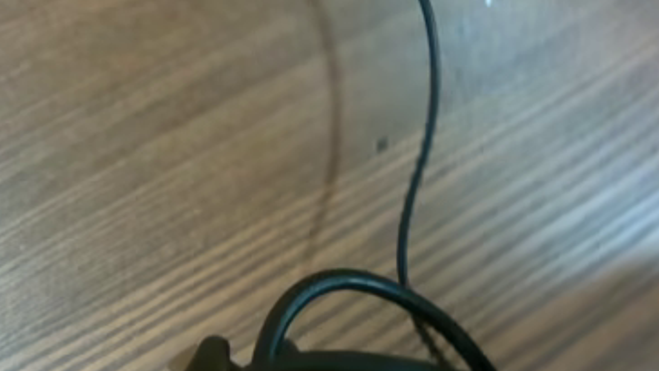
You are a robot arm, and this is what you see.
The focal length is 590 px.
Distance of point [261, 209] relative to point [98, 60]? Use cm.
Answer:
roughly 8.4 centimeters
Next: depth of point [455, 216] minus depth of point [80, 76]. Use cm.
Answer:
5.0 centimeters.
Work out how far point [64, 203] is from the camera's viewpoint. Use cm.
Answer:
Its depth is about 20.7 centimeters.
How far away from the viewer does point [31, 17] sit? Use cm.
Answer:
Approximately 20.3 centimeters.
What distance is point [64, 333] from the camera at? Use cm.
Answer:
Around 20.7 centimeters.
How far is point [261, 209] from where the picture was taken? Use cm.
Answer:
23.1 centimeters or so.
